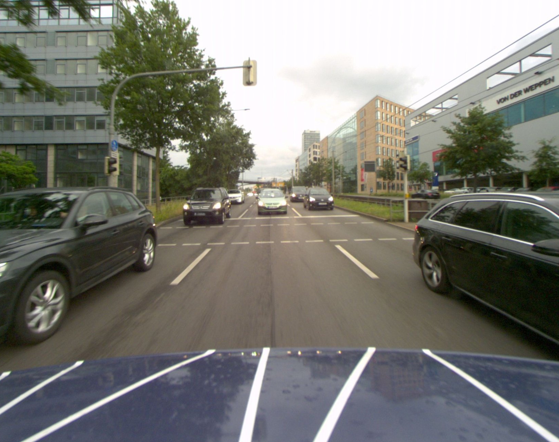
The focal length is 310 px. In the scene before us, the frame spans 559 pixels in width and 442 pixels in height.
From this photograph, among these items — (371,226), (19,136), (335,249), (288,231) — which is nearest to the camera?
(335,249)

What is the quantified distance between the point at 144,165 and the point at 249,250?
3978 cm

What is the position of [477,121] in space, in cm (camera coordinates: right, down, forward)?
(2301, -1172, 3657)

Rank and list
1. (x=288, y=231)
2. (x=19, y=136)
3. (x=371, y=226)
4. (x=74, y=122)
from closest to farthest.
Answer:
(x=288, y=231) < (x=371, y=226) < (x=19, y=136) < (x=74, y=122)

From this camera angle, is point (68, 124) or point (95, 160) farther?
point (68, 124)

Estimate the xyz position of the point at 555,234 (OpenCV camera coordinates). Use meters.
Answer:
(3.36, 0.15, 3.99)

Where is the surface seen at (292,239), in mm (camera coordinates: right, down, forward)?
(372, 573, 10149)

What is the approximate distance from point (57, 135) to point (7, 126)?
7.72m

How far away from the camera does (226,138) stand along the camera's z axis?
35.0 meters

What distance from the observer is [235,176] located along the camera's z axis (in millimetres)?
48442

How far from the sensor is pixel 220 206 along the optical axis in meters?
13.6

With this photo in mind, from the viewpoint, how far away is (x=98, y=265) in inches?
168

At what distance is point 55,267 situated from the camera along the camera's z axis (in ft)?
11.2

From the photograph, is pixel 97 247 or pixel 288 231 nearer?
pixel 97 247

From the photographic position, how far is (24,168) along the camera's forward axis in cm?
2933

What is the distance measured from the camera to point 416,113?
70.1m

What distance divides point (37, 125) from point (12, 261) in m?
46.8

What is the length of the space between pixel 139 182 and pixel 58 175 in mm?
9522

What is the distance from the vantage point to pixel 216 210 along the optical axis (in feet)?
43.9

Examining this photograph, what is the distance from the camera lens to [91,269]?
413 centimetres

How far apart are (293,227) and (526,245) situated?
9249mm

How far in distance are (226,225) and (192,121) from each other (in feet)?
23.3

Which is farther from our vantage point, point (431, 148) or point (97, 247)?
point (431, 148)
